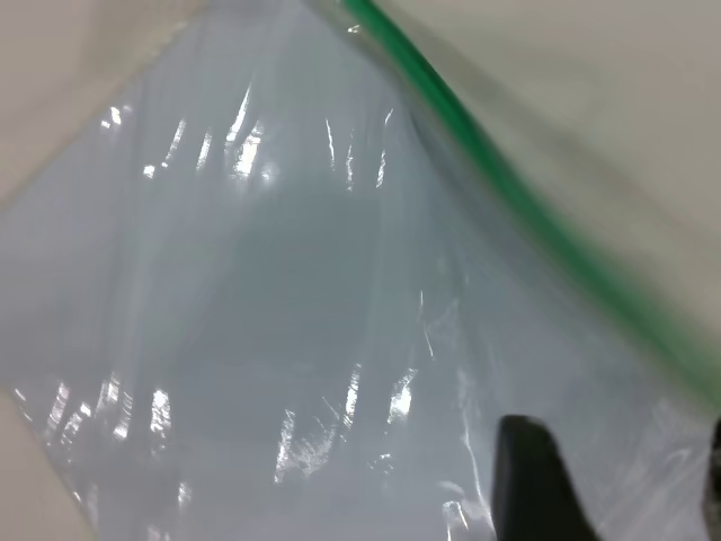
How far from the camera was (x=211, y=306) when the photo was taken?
294mm

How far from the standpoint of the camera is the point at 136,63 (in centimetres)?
33.3

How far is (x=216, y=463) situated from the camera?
11.05 inches

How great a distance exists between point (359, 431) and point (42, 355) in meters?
0.156

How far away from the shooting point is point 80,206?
327 mm

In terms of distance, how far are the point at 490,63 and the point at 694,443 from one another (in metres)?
0.158

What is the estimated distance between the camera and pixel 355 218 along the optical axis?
0.280 meters

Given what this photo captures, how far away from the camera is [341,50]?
0.981 feet

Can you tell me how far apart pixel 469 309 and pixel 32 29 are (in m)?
0.274

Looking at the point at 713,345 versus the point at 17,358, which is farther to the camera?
the point at 17,358

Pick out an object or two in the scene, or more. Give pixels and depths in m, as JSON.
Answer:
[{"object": "bag", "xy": [283, 283], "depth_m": 0.285}]

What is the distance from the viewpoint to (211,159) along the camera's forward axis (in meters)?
0.308

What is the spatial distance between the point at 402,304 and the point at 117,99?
0.176 meters

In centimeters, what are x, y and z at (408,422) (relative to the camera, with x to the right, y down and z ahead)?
(2.0, 5.5, 26.0)

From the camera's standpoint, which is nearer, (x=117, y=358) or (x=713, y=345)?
(x=713, y=345)

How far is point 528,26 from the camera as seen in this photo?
10.58 inches

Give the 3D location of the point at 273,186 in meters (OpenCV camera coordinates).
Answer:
(-0.035, -0.039, 0.295)
